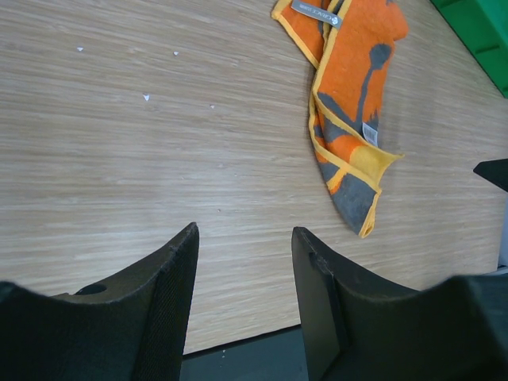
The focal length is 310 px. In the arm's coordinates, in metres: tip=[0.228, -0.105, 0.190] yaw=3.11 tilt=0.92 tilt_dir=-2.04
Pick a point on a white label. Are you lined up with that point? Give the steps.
White label: at (369, 132)
Spot straight below the gripper: (159, 199)
Gap right in the image ≈ 0.283 m
Gap up in the image ≈ 0.079 m
Image right, in the arm's axes = (cos(yaw), sin(yaw)) = (cos(3.11), sin(3.11)) = (-1.000, 0.032)
Image up, in the arm's axes = (-sin(yaw), cos(yaw)) = (-0.032, -1.000)
Move = gap right × image right + gap up × image up = 0.283 × (-1.000, 0.032) + 0.079 × (-0.032, -1.000) = (-0.286, -0.070) m
Target = tip + move = (0.228, -0.105) + (-0.286, -0.070) = (-0.058, -0.175) m
Length of the move = √((-0.286)² + (-0.070)²) = 0.294 m
Lined up (within 0.02 m)? 0.294 ≥ 0.02, so no
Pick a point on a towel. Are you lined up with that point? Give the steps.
Towel: at (350, 55)
Spot straight below the gripper: (159, 199)
Gap right in the image ≈ 0.227 m
Gap up in the image ≈ 0.169 m
Image right, in the arm's axes = (cos(yaw), sin(yaw)) = (cos(3.11), sin(3.11)) = (-1.000, 0.032)
Image up, in the arm's axes = (-sin(yaw), cos(yaw)) = (-0.032, -1.000)
Move = gap right × image right + gap up × image up = 0.227 × (-1.000, 0.032) + 0.169 × (-0.032, -1.000) = (-0.232, -0.162) m
Target = tip + move = (0.228, -0.105) + (-0.232, -0.162) = (-0.004, -0.267) m
Length of the move = √((-0.232)² + (-0.162)²) = 0.283 m
Lined up (within 0.02 m)? 0.283 ≥ 0.02, so no
